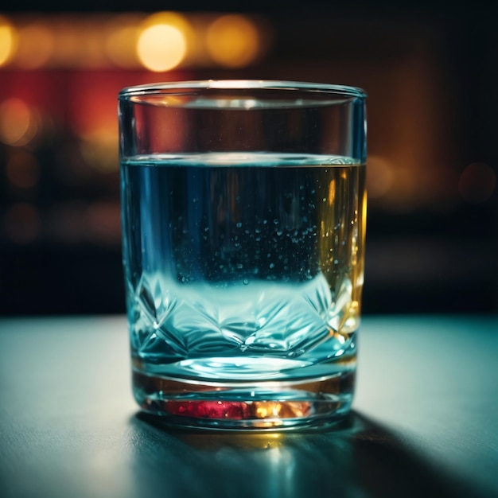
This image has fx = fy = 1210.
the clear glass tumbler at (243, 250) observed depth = 37.0 cm
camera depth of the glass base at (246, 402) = 36.9 cm
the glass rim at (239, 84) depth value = 36.8 cm
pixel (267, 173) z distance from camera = 37.0 cm
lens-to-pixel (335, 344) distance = 38.5 cm
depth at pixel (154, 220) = 38.0 cm
